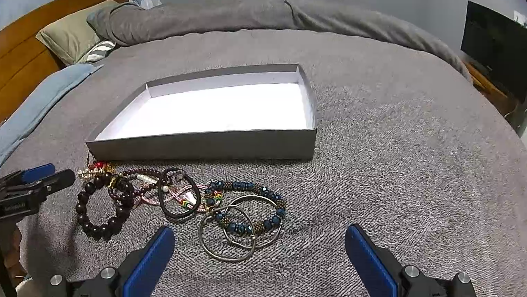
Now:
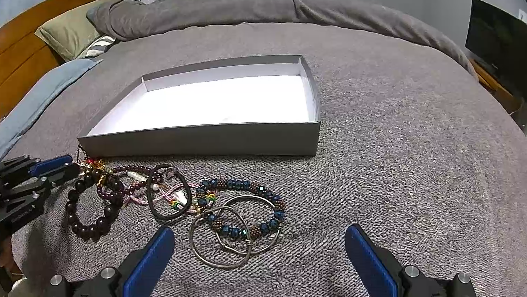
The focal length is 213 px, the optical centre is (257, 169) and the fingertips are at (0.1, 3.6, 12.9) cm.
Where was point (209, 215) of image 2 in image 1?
[217, 214]
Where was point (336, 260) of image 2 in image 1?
[332, 253]
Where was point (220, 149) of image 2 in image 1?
[225, 154]
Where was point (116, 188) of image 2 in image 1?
[127, 190]
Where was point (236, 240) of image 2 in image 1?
[241, 236]
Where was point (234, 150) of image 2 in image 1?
[238, 155]
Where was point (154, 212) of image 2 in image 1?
[165, 211]
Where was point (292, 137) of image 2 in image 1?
[290, 142]
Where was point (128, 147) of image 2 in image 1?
[136, 152]
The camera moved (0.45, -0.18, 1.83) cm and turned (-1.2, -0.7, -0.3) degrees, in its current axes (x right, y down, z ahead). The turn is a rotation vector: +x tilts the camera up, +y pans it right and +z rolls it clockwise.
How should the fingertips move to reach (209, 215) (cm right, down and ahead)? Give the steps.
Match in image 1: (217, 214)
Lens distortion: small
Without the rotation = (217, 214) rotated by (1.2, 0.7, 0.3) degrees = (220, 209)
Parallax in x = 220 - 209 = 11 px
Pixels from centre = 220 - 257 = -37 px
Depth = (focal length × move right - pixels from centre × move ahead) / parallax = (213 × 0.45 - (-37) × 1.83) / 11 = (95.85 - (-67.71)) / 11 = 163.56 / 11 = 14.9 cm
Right of the camera ≈ -3.5 cm
Down from the camera ≈ 3.3 cm
From the fingertips = (right, down, depth) - fingertips = (-3.5, 3.3, 14.9) - (0.1, 3.6, 12.9) = (-3.6, -0.3, 2.0) cm
Between the fingers? no
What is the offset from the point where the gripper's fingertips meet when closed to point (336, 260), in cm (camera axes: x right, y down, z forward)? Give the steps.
Match in image 1: (332, 253)
Lens distortion: too large to triangulate
Depth ≈ 13.5 cm
Right of the camera ≈ 5.6 cm
Down from the camera ≈ 6.5 cm
From the fingertips = (right, down, depth) - fingertips = (5.6, 6.5, 13.5) - (0.1, 3.6, 12.9) = (5.5, 2.9, 0.6) cm
Between the fingers? no
